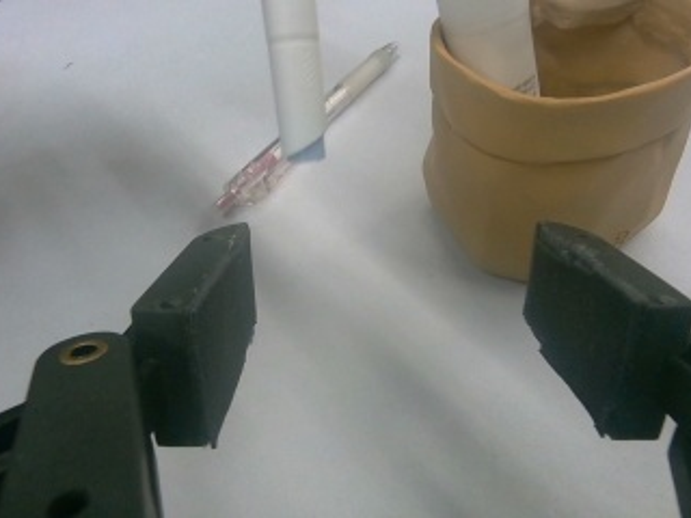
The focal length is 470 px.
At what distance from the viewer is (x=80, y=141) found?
25.3cm

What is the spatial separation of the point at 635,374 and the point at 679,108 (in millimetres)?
81

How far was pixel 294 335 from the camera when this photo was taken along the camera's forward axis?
0.166m

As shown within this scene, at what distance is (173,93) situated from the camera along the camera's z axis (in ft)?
0.890

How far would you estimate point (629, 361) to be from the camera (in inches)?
2.85

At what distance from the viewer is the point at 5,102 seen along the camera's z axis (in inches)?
11.22

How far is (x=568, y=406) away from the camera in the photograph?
0.457 ft

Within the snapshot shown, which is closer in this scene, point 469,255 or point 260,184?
point 469,255

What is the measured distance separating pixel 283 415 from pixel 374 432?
2.9 cm

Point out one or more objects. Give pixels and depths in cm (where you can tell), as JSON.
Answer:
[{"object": "white tube", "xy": [489, 42], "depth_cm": 12.3}, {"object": "pen", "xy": [305, 124]}]

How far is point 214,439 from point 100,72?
0.295m

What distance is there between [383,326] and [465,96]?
81 millimetres

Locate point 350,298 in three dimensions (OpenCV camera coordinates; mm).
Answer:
(2, 15, 172)

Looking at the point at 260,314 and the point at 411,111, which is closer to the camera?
the point at 260,314

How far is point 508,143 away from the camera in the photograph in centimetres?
12.1

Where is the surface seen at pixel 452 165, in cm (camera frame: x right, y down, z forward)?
(3.3, -2.9, 14.5)

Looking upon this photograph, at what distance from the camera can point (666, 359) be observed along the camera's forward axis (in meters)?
0.072

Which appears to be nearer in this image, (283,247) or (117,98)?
(283,247)
